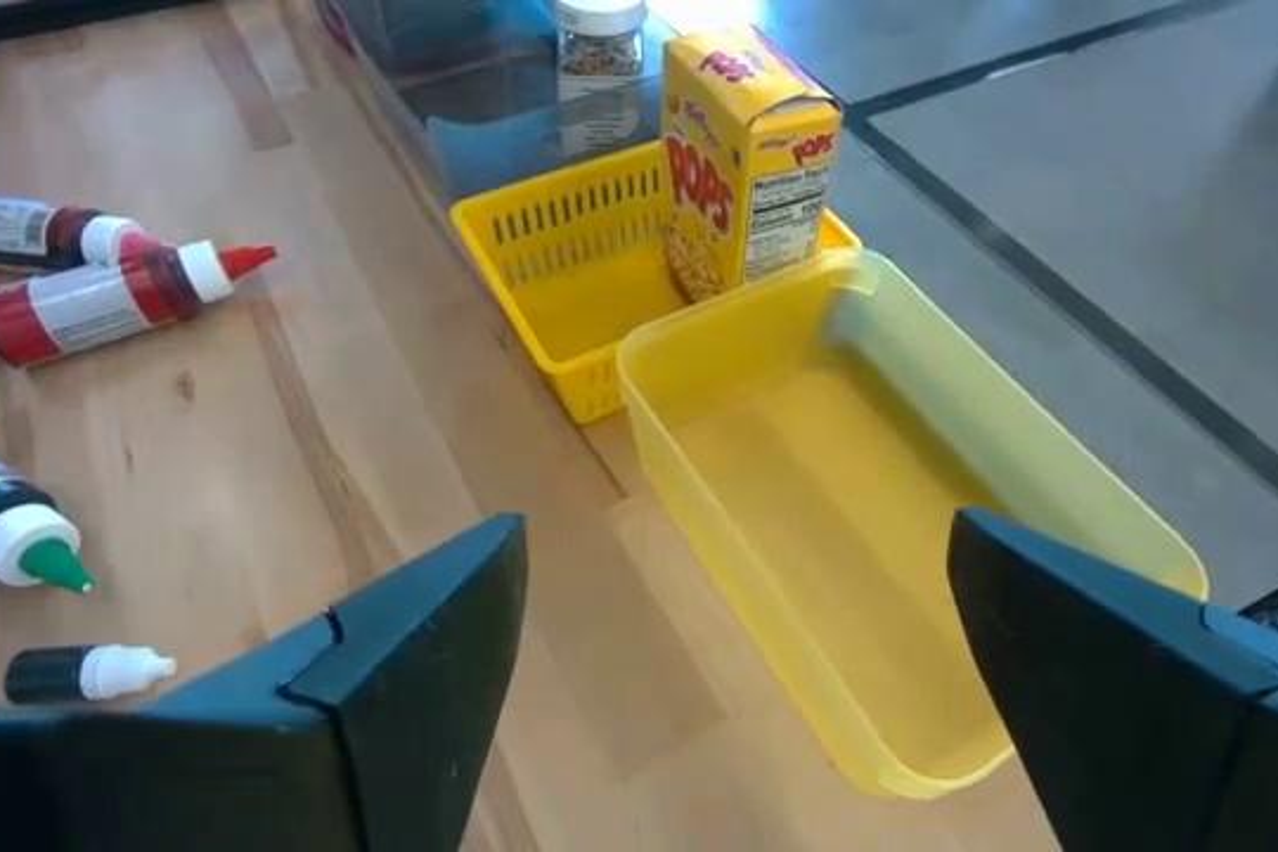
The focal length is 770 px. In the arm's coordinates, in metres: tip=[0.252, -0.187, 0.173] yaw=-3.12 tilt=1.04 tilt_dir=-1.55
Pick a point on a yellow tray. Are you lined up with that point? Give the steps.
Yellow tray: at (879, 545)
Where the gripper would land if lowered straight down: (711, 824)
Offset right in the picture ≈ 0.070 m
Offset up in the picture ≈ 0.103 m
Picture right, in the arm's axes = (cos(yaw), sin(yaw)) = (cos(-3.12), sin(-3.12)) = (-1.000, -0.022)
Picture up, in the arm's axes = (-sin(yaw), cos(yaw)) = (0.022, -1.000)
Move = offset right × picture right + offset up × picture up = 0.070 × (-1.000, -0.022) + 0.103 × (0.022, -1.000) = (-0.068, -0.105) m
Target = tip + move = (0.252, -0.187) + (-0.068, -0.105) = (0.184, -0.292) m
Distance to move = √((-0.068)² + (-0.105)²) = 0.125 m
Lined up (within 0.02 m)? 0.125 ≥ 0.02, so no
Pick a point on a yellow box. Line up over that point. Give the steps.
Yellow box: at (749, 155)
Where the gripper would land if lowered straight down: (711, 824)
Offset right in the picture ≈ 0.012 m
Offset up in the picture ≈ 0.196 m
Picture right, in the arm's axes = (cos(yaw), sin(yaw)) = (cos(-3.12), sin(-3.12)) = (-1.000, -0.022)
Picture up, in the arm's axes = (-sin(yaw), cos(yaw)) = (0.022, -1.000)
Move = offset right × picture right + offset up × picture up = 0.012 × (-1.000, -0.022) + 0.196 × (0.022, -1.000) = (-0.008, -0.196) m
Target = tip + move = (0.252, -0.187) + (-0.008, -0.196) = (0.244, -0.383) m
Distance to move = √((-0.008)² + (-0.196)²) = 0.196 m
Lined up before the move (within 0.02 m)? 0.196 ≥ 0.02, so no
